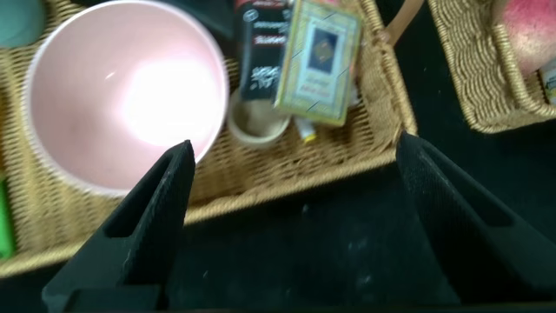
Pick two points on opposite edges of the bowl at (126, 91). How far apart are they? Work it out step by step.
True size ≈ 14.9 cm
Edge pixels: (34, 134), (219, 49)
Size in the image = √((219 - 34)² + (134 - 49)²) = 204 px
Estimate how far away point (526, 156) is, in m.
0.289
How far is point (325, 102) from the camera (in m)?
0.230
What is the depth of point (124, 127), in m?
0.269
